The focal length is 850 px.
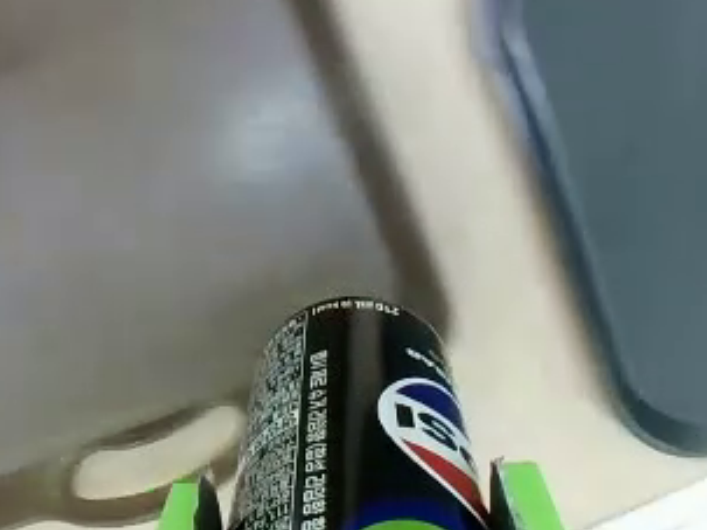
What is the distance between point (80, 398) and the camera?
1.195 ft

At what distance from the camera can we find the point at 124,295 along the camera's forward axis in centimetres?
35.4

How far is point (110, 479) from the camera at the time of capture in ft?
1.206

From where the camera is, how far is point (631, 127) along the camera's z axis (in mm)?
341

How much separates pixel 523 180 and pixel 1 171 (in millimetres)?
223

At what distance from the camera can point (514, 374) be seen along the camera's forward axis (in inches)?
14.39

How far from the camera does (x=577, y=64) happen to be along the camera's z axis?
1.102 feet

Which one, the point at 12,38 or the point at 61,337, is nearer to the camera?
the point at 12,38

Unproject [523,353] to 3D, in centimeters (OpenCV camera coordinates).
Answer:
(7.4, 3.9, 36.3)

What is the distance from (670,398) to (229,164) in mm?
221

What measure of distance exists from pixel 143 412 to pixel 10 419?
6.6 centimetres

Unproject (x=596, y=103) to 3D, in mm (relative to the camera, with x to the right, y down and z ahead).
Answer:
(101, -67, 339)

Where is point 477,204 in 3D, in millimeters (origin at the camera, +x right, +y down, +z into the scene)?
(52, -25, 349)

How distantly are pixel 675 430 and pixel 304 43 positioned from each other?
0.777 feet

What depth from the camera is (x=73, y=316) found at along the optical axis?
35.6 centimetres

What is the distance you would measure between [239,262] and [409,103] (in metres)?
0.096

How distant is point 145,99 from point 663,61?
21.7 centimetres

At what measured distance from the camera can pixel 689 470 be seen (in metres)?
0.373

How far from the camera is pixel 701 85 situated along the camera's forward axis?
33.7 cm

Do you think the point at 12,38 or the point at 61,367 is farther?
the point at 61,367
